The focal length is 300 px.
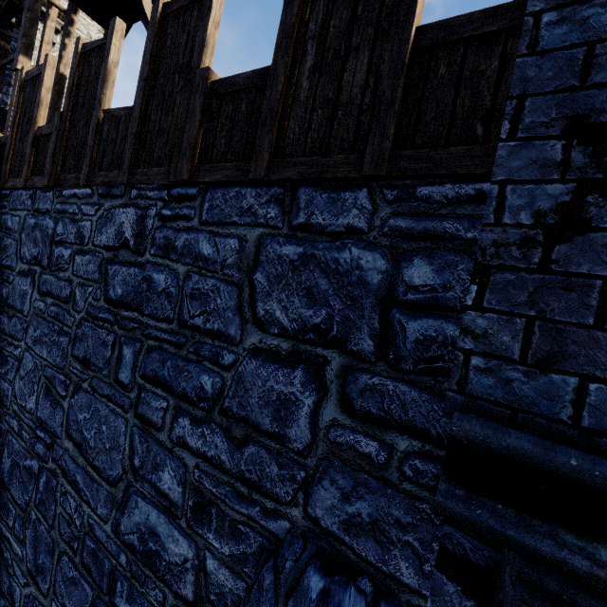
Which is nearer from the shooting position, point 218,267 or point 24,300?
point 218,267

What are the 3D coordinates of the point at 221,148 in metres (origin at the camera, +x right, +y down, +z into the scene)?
(-0.77, -1.45, 2.84)

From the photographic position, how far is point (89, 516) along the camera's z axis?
3.43 meters

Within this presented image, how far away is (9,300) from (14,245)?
0.95 metres

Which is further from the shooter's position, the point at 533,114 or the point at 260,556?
the point at 260,556

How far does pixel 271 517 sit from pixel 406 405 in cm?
137

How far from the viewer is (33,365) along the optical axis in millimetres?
4430

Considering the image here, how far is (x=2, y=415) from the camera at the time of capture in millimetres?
4812

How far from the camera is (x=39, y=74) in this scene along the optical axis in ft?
16.9

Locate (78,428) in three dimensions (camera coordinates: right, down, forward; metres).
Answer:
(-2.75, 1.52, 3.70)

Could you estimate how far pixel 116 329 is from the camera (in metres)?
3.49

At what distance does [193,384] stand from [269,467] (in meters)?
1.03

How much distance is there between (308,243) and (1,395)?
19.3ft

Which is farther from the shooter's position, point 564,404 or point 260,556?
point 260,556

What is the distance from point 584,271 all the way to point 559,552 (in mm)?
1081

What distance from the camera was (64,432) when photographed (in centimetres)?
386

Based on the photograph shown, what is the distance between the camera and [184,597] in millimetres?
2641

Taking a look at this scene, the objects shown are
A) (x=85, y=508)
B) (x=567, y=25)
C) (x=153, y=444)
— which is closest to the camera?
(x=567, y=25)

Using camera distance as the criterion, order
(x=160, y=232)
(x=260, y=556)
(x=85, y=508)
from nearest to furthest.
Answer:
(x=260, y=556) → (x=160, y=232) → (x=85, y=508)

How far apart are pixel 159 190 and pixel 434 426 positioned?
3423mm

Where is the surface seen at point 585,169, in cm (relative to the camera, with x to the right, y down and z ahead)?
(111, -53, 119)

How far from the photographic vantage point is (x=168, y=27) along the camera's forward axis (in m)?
3.42

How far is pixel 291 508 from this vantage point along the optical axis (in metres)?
2.21
